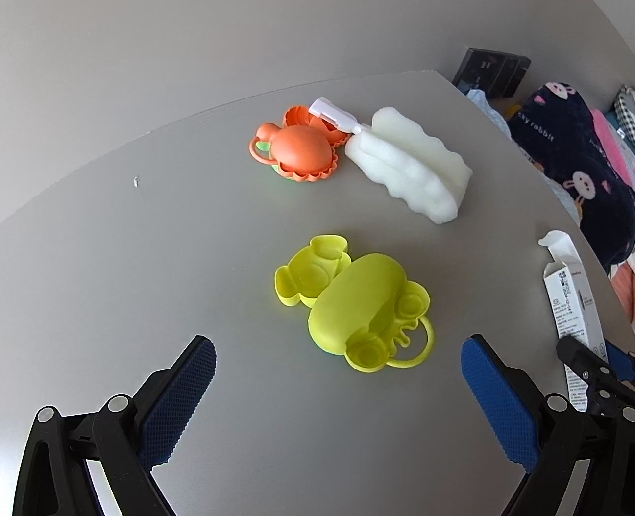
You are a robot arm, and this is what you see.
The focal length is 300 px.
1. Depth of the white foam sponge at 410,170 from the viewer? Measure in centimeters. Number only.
17
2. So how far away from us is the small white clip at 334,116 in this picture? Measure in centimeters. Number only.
18
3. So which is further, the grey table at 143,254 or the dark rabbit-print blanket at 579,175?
dark rabbit-print blanket
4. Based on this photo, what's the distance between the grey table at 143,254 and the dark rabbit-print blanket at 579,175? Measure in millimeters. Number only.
509
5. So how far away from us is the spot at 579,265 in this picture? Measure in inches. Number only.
6
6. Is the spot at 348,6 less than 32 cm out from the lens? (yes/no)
Yes
